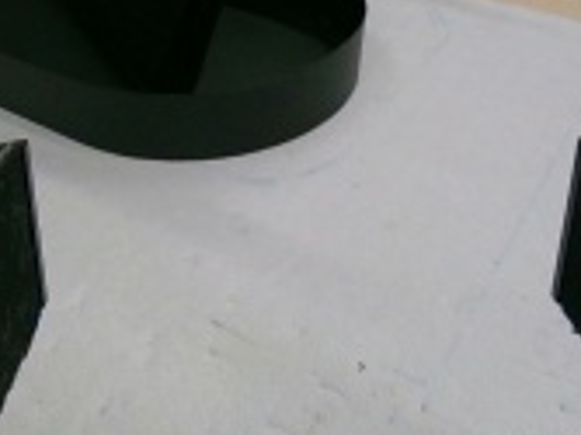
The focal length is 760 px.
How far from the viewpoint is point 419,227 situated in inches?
10.46

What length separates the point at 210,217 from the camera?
0.267 m

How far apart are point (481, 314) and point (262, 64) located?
0.547ft

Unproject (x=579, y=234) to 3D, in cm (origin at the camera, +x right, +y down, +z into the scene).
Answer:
(4.2, 0.3, 11.3)

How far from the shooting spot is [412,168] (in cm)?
29.2

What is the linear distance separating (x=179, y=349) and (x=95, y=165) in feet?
0.326

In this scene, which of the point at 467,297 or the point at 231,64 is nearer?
the point at 467,297

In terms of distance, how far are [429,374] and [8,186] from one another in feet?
0.490

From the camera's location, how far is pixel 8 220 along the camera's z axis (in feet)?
0.315

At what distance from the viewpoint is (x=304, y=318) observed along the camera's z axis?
231 millimetres

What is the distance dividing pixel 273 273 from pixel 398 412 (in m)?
0.063

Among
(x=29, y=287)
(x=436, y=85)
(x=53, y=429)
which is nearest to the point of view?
(x=29, y=287)

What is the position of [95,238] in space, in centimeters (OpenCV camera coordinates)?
(-6.7, 0.7, 25.6)

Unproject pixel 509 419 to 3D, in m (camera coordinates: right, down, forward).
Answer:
(0.058, 0.054, 0.206)

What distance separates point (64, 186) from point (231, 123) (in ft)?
0.218

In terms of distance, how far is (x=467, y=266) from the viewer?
251mm

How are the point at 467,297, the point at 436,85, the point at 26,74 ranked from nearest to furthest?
the point at 467,297
the point at 26,74
the point at 436,85

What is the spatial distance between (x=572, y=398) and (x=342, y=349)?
0.064 metres

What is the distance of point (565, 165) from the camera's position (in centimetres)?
29.6

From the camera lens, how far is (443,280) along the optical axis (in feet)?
0.807

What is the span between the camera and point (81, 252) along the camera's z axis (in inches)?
9.83

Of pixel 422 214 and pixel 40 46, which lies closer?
pixel 422 214

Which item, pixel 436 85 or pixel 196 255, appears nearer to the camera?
pixel 196 255
